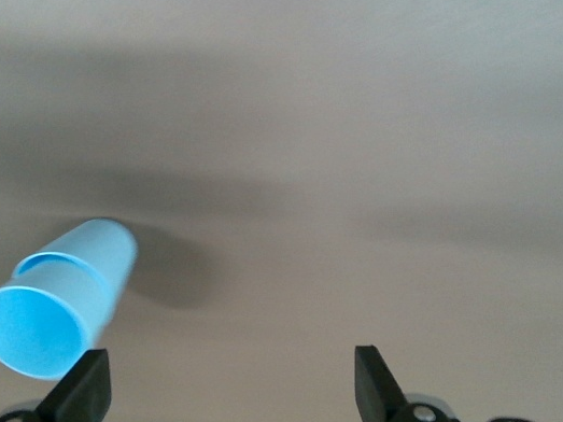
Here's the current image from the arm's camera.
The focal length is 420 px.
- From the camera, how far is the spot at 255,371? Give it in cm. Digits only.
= 43.9
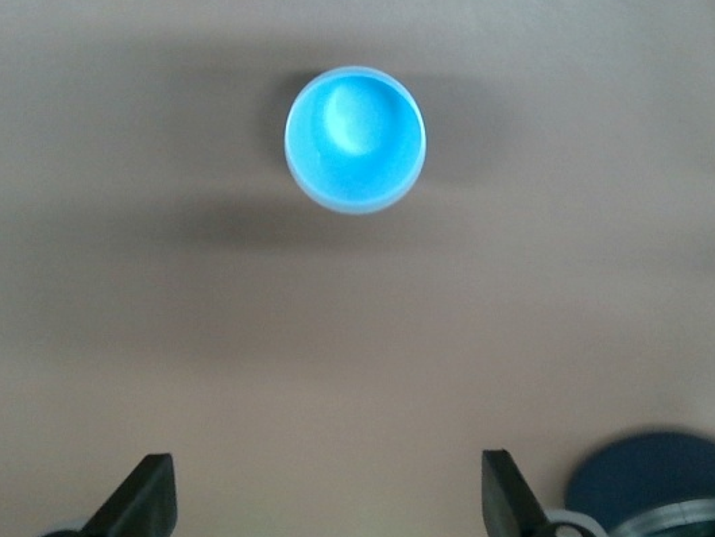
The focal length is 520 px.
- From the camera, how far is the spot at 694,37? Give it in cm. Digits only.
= 31.8
